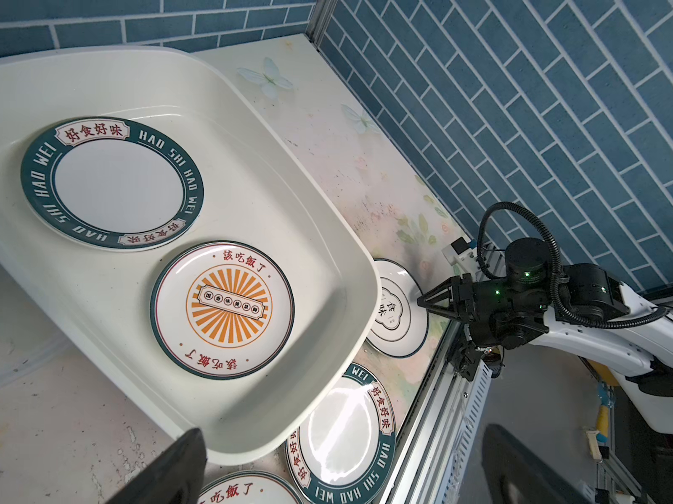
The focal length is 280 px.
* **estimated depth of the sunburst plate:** 38.0 cm
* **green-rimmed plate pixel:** (118, 183)
